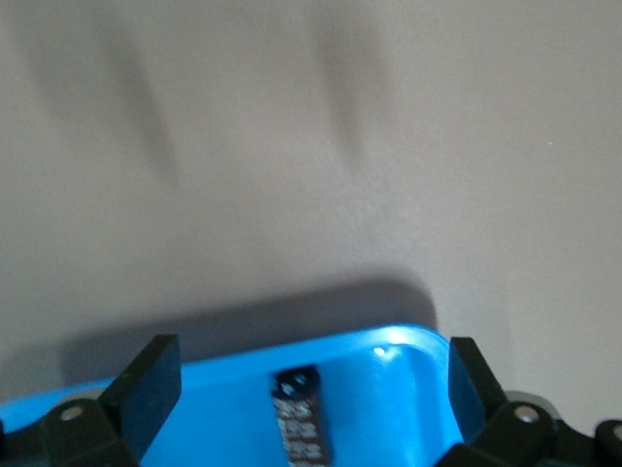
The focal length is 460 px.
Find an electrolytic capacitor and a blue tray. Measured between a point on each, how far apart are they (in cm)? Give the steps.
Electrolytic capacitor: at (296, 395), depth ~ 25.2 cm
Blue tray: at (384, 404), depth ~ 29.4 cm
Gap across the image ~ 5.9 cm
Depth gap = 29.4 - 25.2 = 4.2 cm
Straight-line distance = sqrt(gap across the image**2 + depth gap**2) = sqrt(5.9**2 + 4.2**2) = 7.2 cm
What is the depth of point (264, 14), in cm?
21.3
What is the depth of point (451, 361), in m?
0.146
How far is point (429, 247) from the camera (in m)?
0.263
